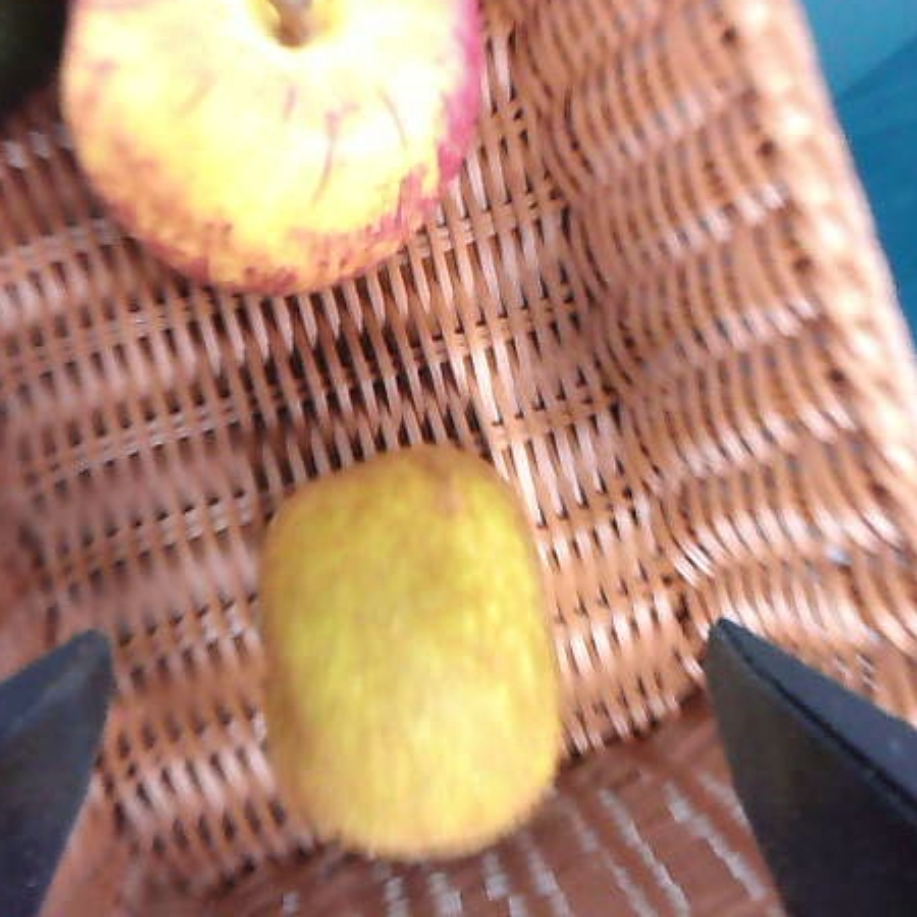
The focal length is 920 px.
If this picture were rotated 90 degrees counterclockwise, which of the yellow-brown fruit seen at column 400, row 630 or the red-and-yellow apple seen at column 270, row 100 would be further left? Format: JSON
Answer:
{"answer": "the red-and-yellow apple"}
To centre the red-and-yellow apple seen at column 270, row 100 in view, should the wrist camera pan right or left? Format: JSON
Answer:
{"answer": "left"}
